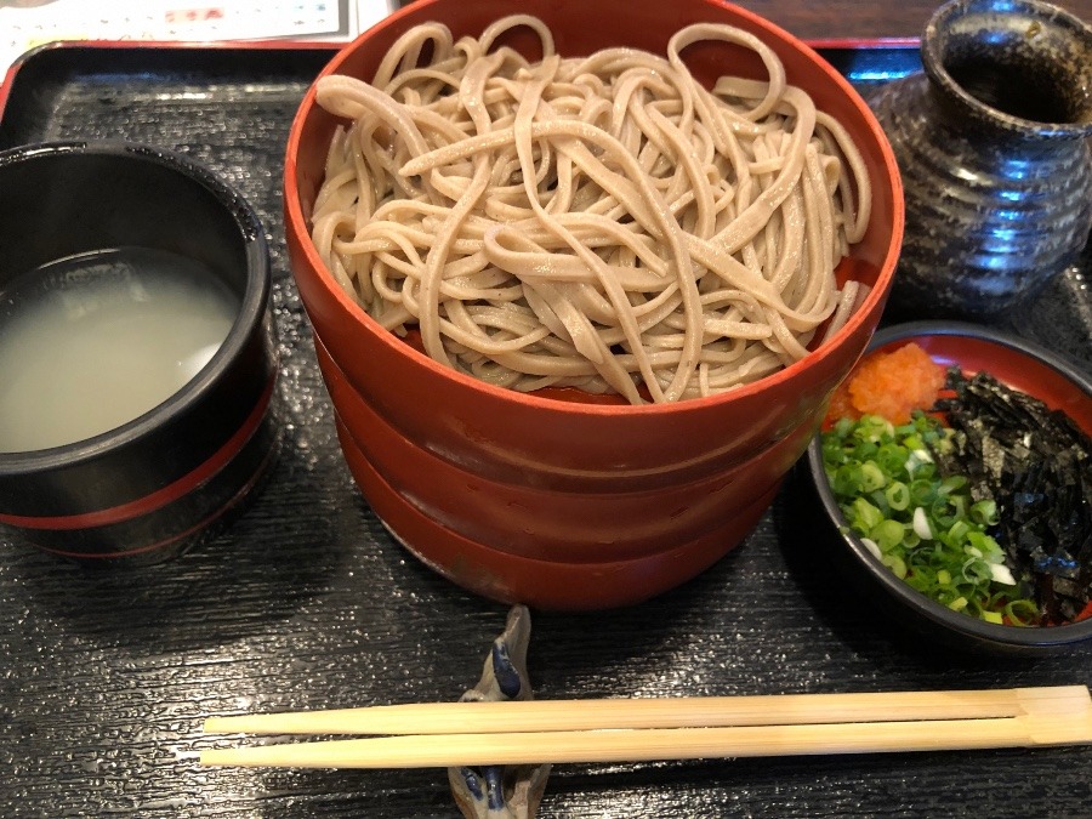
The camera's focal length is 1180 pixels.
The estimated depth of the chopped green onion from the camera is 11.5 inches.
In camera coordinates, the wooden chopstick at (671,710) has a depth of 10.0 inches.
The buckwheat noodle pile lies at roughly 9.6 inches from the camera.
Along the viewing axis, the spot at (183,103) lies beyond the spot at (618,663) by 3.4 inches.
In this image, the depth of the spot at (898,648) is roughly 11.1 inches.
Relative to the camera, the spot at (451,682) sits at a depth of 10.8 inches.
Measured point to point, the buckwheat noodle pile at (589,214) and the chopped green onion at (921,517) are 4.6 inches apart.
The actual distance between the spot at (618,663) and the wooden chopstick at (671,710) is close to 1.0 inches.
